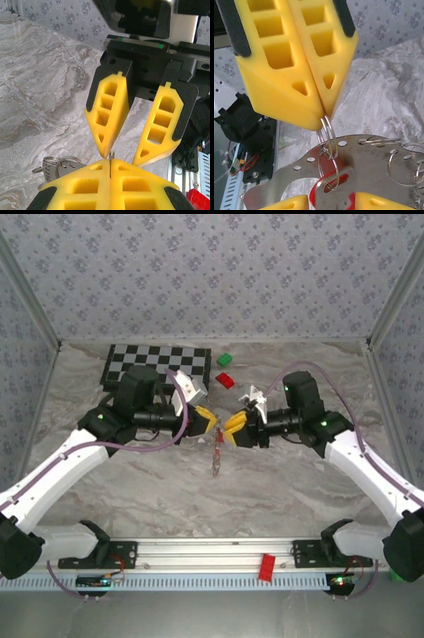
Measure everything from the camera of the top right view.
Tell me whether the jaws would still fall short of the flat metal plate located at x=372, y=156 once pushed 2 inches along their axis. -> no
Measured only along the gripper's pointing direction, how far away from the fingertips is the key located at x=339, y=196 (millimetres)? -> around 19 millimetres
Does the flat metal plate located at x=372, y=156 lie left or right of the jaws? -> right
